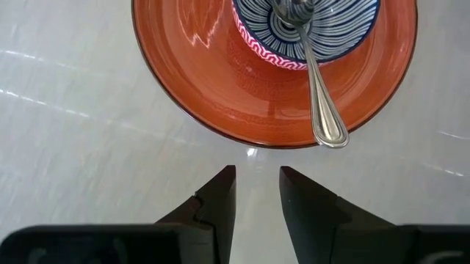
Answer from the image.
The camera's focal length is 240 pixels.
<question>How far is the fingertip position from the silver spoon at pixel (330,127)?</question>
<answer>Approximately 0.058 m.</answer>
